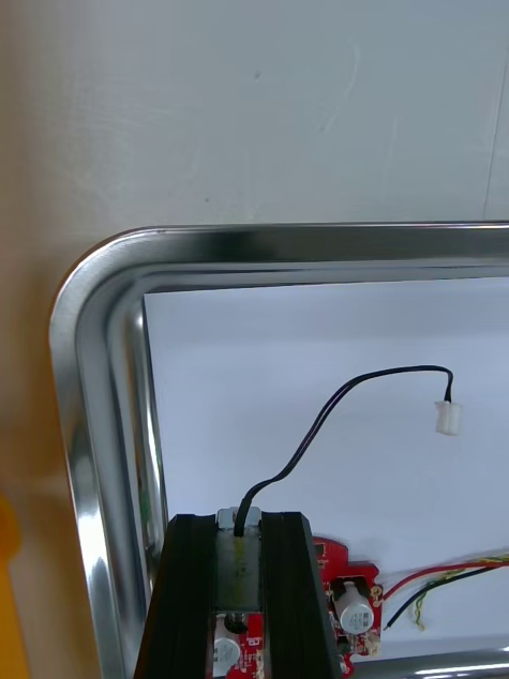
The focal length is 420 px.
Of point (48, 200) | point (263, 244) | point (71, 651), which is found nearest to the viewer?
point (263, 244)

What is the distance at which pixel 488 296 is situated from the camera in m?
0.174

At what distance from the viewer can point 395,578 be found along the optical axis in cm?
21.7

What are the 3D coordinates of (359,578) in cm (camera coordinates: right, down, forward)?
(5.1, 11.7, 20.8)

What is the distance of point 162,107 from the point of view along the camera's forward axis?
0.478 ft

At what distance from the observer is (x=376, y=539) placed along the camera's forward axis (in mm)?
208

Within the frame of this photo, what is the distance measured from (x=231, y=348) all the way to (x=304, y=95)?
98 millimetres

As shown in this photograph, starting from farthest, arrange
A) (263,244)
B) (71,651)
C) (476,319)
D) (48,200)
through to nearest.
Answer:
1. (71,651)
2. (476,319)
3. (48,200)
4. (263,244)

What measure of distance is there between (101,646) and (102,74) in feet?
0.733

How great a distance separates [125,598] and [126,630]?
0.016 meters

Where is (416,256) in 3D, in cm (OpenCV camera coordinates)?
(5.3, -2.7, 13.8)

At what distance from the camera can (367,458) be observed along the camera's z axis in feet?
0.635

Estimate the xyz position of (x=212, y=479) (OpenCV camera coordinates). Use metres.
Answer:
(-0.019, 0.063, 0.189)

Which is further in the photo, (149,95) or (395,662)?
(395,662)

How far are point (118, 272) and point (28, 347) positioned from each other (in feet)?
0.215

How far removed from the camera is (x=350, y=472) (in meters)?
0.195

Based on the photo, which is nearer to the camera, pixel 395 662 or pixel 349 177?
pixel 349 177

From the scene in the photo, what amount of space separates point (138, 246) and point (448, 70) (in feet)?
0.418

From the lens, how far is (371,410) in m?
0.186

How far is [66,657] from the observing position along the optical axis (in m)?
0.219

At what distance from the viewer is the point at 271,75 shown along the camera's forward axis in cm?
14.5

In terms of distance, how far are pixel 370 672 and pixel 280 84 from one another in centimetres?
28.7

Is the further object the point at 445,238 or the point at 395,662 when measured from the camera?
the point at 395,662
